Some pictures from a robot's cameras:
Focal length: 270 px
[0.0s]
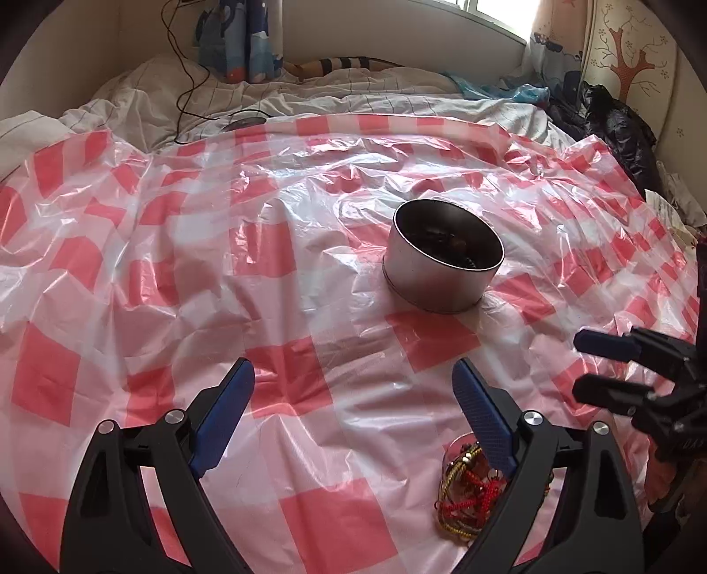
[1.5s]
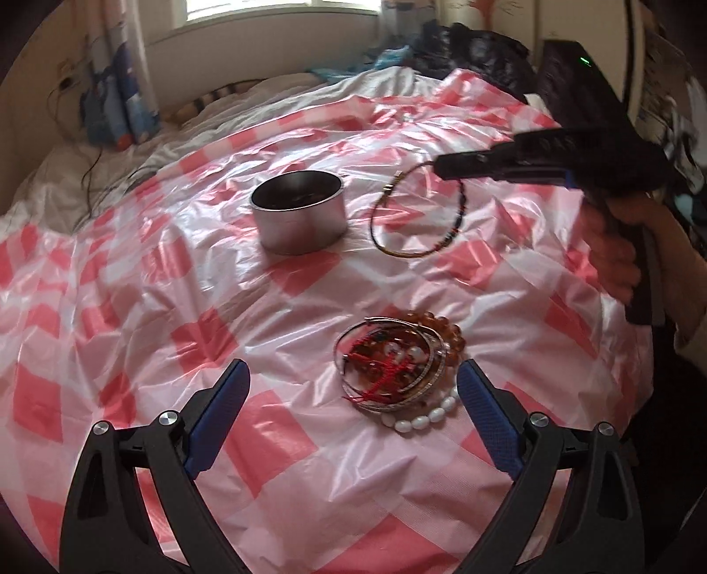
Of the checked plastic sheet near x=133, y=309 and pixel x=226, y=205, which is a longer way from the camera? pixel x=226, y=205
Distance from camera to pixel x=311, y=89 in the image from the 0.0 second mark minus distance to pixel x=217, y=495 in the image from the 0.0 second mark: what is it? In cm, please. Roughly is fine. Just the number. 51
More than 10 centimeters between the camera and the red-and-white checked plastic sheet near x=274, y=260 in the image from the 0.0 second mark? yes
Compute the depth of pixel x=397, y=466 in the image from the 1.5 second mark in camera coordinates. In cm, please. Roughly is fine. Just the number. 12
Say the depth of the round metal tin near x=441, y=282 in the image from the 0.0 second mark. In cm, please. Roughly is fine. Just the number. 19
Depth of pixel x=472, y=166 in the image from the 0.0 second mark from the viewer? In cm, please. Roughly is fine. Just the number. 42
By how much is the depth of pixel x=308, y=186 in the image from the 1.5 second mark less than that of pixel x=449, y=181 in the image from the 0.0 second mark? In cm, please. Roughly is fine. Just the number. 7
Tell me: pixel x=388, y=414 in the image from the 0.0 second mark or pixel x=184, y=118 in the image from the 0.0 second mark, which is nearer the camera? pixel x=388, y=414 in the image from the 0.0 second mark
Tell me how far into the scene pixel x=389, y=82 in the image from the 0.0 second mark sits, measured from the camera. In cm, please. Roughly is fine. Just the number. 67
